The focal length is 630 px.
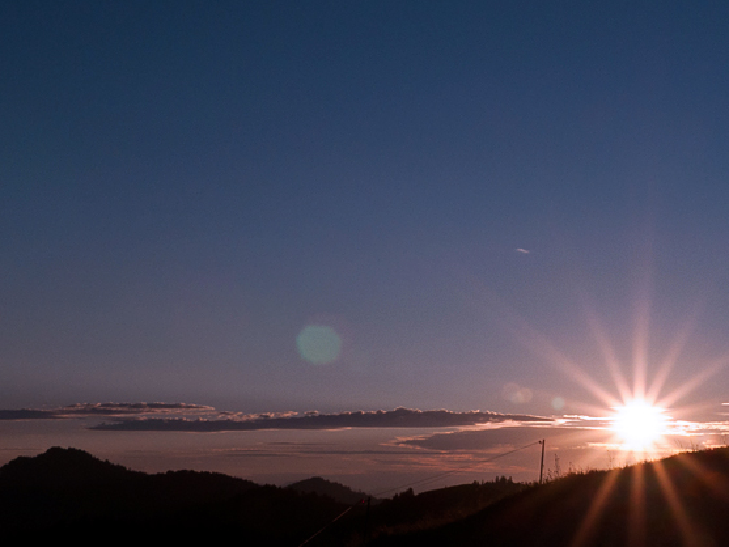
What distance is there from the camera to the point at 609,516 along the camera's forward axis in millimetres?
15214

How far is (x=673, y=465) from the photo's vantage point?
21550mm

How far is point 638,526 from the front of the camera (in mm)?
13543

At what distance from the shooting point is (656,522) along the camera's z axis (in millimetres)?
13439
